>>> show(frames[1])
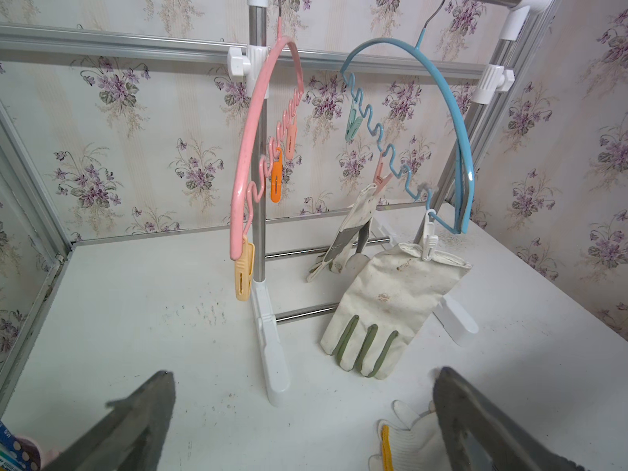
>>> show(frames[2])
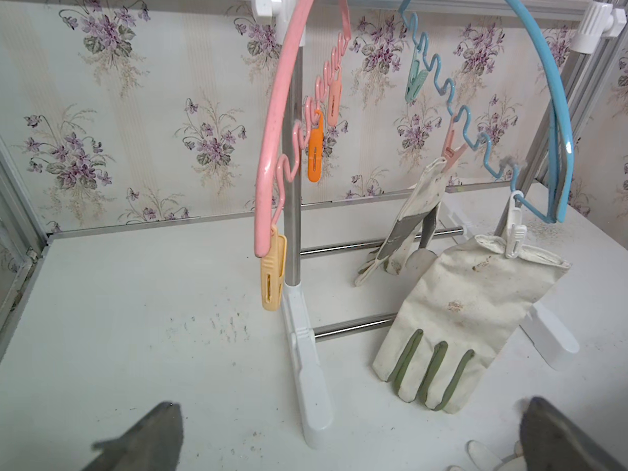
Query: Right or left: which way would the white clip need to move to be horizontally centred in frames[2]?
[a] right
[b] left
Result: b
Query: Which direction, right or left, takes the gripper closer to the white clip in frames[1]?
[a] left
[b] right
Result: b
